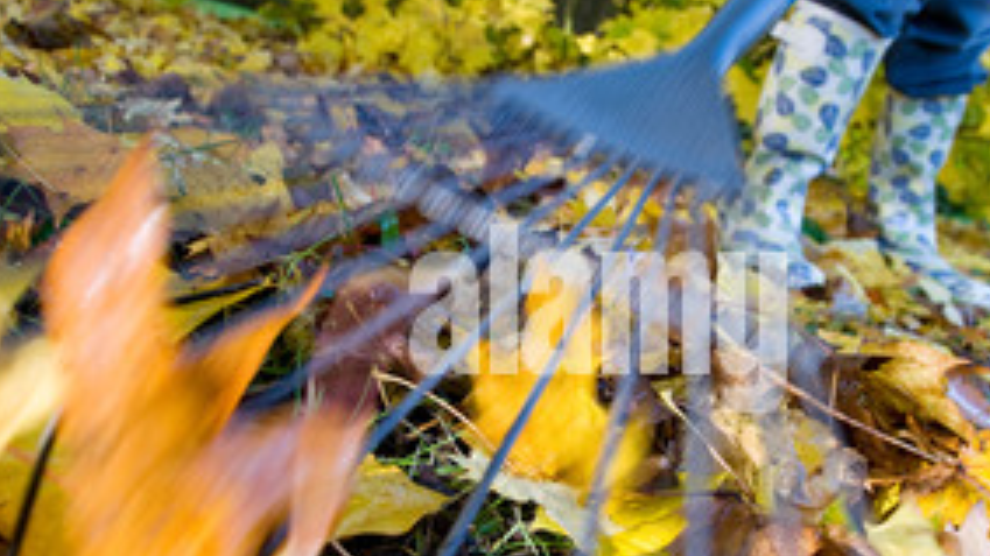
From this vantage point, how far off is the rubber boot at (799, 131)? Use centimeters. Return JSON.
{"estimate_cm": 97.2}
